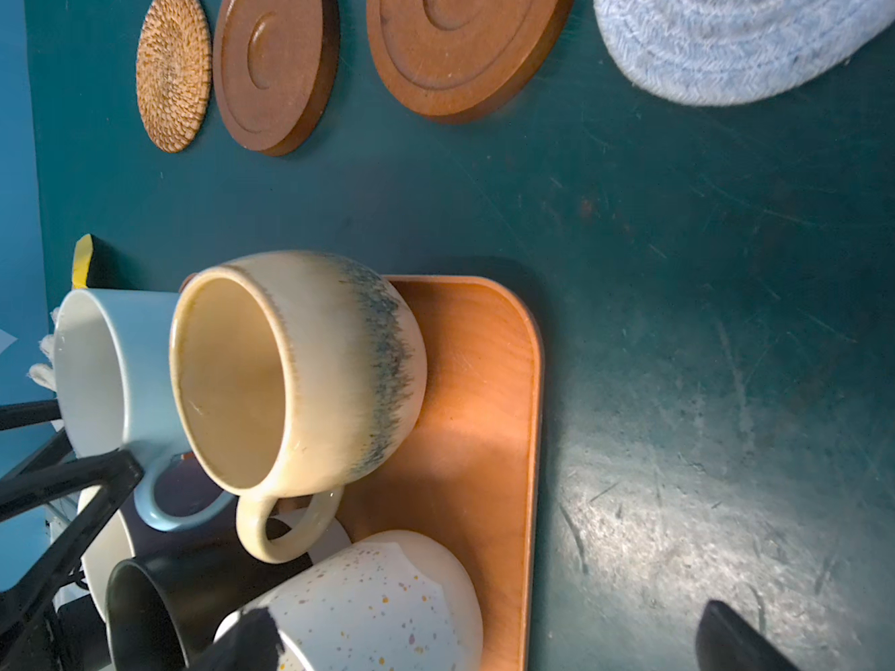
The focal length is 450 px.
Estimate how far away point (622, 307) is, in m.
0.18
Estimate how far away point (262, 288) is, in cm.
16.0
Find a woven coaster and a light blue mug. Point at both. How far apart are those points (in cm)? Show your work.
Woven coaster: pixel (175, 62), depth: about 33.6 cm
Light blue mug: pixel (112, 326), depth: about 19.3 cm
Offset across the image: about 20.9 cm
Depth offset = 33.6 - 19.3 = 14.3 cm
Straight-line distance = sqrt(offset across the image^2 + depth offset^2) = sqrt(20.9^2 + 14.3^2) = 25.3 cm
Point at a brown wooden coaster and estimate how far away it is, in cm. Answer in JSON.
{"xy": [457, 54], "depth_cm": 20.5}
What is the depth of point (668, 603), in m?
0.18
